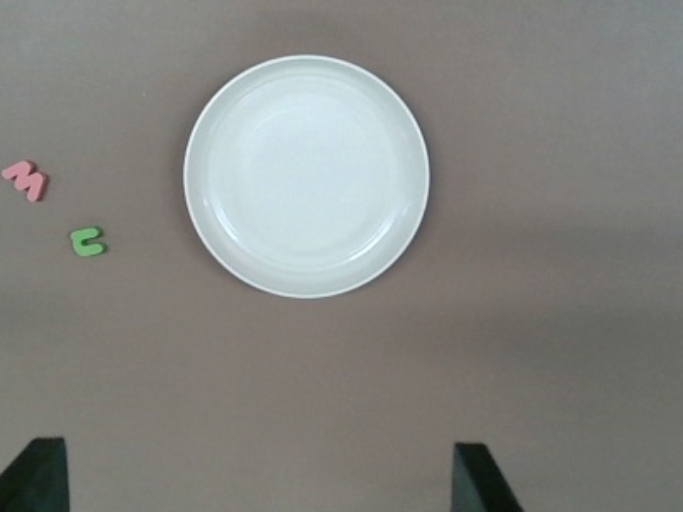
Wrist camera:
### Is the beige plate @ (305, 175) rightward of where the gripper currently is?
yes

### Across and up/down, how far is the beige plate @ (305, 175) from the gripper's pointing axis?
right by 1.2 cm, up by 5.0 cm

